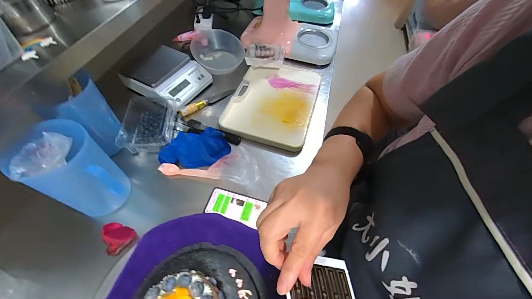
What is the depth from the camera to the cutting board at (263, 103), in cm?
75.7
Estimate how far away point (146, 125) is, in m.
0.623
